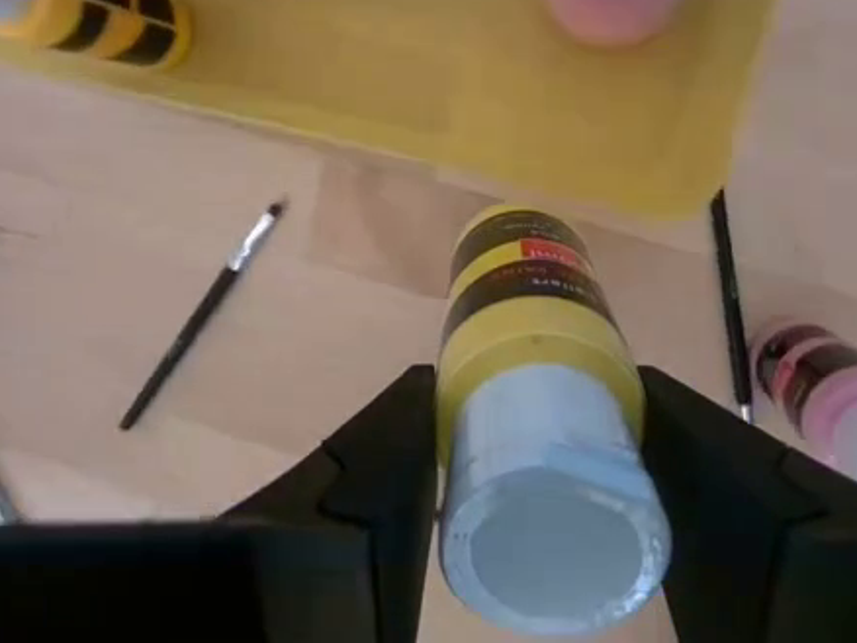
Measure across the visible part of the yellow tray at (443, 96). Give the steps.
Actual span ≈ 28.9 cm
Edge pixels: (59, 78), (748, 78)
Span in pixels = 748 - 59 = 689 px
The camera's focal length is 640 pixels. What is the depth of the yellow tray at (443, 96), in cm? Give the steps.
Distance = focal length * actual span / span in pixels = 640 * 28.9 / 689 = 26.8 cm
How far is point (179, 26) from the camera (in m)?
0.253
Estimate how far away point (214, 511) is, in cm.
31.1
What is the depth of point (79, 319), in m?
0.302
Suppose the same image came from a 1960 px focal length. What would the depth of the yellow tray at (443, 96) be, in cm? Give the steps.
Distance = focal length * actual span / span in pixels = 1960 * 28.9 / 689 = 82.2 cm
